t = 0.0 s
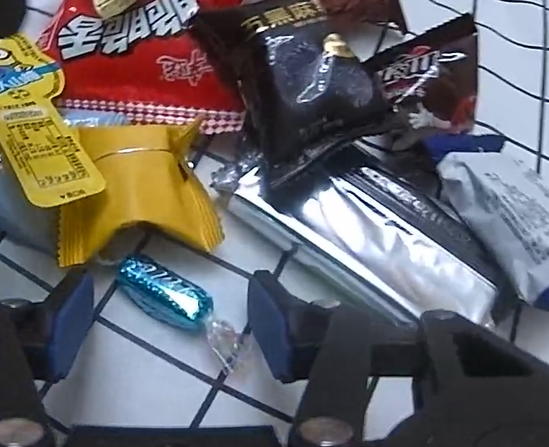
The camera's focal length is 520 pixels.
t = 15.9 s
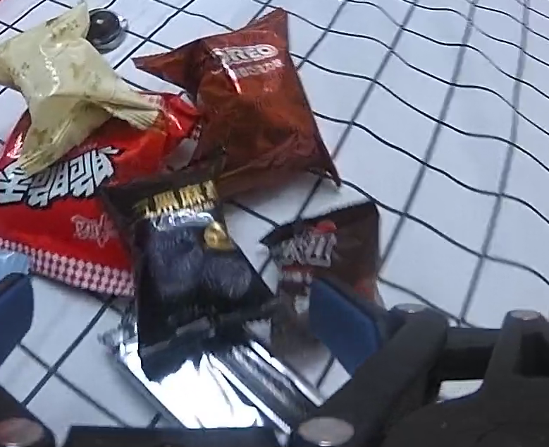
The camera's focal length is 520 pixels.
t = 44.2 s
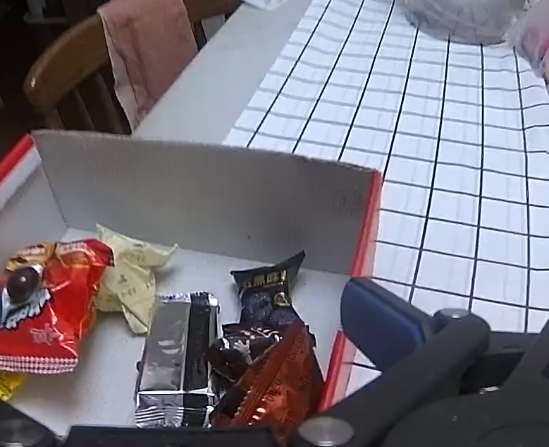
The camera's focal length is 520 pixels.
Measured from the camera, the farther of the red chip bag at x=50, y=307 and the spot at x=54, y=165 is the spot at x=54, y=165.
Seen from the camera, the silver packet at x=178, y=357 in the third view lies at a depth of 313 mm.
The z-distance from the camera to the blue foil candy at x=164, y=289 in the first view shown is 163 mm.
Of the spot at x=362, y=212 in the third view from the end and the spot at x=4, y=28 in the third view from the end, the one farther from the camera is the spot at x=362, y=212 in the third view from the end.
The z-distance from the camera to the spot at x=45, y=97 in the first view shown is 176 mm.
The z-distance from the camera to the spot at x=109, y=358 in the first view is 161 mm.
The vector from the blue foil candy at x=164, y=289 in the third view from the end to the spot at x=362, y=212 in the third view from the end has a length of 70 mm.
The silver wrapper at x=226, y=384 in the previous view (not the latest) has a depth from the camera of 185 mm.
